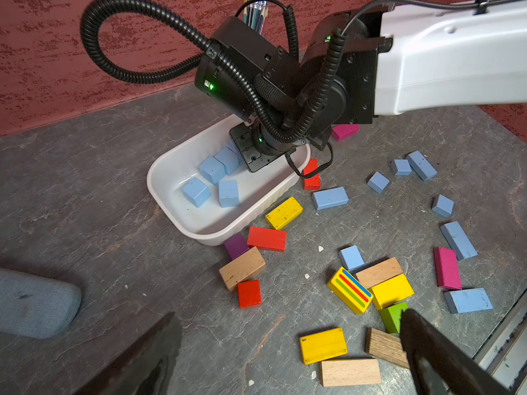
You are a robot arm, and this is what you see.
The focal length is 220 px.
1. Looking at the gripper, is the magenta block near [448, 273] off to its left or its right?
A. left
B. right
B
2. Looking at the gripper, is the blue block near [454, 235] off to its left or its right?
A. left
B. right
B
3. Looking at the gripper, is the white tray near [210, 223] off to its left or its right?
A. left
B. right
A
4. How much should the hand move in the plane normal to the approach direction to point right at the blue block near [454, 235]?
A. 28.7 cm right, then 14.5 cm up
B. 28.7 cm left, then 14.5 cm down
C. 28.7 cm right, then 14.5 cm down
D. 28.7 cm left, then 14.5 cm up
C
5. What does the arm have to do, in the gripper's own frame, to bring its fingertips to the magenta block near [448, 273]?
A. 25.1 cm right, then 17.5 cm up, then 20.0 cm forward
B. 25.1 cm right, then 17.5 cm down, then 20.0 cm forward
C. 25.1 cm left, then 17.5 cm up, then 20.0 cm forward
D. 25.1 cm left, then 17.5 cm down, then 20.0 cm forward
B
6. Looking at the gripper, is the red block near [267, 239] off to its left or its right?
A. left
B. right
A
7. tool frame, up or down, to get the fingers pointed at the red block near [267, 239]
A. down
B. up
A
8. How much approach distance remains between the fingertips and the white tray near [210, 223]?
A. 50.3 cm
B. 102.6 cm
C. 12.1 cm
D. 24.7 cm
D
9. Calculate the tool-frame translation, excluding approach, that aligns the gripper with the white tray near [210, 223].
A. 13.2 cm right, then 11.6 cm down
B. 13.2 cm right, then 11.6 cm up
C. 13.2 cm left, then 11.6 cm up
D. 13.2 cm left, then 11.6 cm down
D
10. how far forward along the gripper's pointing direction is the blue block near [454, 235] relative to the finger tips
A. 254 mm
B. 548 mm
A
